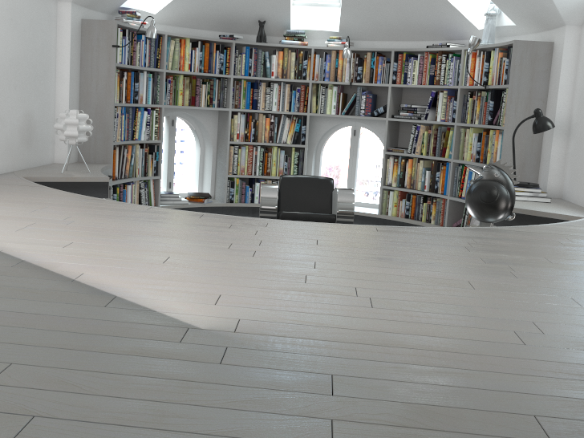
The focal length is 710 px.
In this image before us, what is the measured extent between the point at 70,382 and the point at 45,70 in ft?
16.7

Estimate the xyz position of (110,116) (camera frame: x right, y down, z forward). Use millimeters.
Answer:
(-1743, -981, 6708)

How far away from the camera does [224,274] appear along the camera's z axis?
9.07ft

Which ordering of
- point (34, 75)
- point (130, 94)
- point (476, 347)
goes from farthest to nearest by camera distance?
1. point (130, 94)
2. point (34, 75)
3. point (476, 347)

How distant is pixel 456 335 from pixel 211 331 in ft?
2.47

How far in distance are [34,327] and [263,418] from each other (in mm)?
815

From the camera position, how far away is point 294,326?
2191 mm

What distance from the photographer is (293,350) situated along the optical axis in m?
1.98

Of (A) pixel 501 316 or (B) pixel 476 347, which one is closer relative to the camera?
(B) pixel 476 347

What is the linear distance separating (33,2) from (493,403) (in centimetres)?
533

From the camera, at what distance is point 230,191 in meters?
8.36

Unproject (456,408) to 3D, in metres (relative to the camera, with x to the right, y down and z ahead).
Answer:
(0.38, 0.44, 1.68)

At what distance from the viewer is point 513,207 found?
199 inches

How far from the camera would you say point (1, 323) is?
2.00 metres

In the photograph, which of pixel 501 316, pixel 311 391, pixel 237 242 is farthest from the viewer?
pixel 237 242

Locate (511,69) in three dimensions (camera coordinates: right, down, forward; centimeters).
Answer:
(196, -134, 648)

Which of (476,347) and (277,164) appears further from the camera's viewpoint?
(277,164)

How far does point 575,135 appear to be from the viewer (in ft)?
20.1

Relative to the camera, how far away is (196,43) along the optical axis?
25.9ft

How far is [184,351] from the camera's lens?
1.90 meters

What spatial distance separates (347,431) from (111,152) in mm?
5672

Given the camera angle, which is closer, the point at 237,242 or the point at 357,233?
the point at 237,242

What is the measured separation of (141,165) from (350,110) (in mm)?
2568
